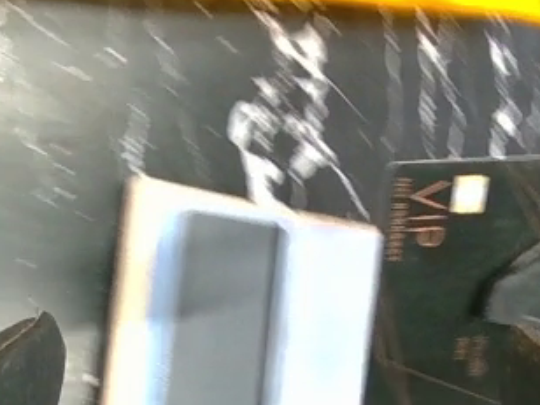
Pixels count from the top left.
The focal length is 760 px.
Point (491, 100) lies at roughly 45.7 cm from the camera.
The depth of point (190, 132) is 32.2 cm.
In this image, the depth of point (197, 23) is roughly 32.6 cm.
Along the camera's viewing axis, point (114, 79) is 30.1 cm out.
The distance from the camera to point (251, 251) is 33.1 cm.
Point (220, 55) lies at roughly 33.3 cm from the camera.
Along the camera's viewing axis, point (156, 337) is 30.0 cm out.
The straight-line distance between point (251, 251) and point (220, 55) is 8.6 cm.
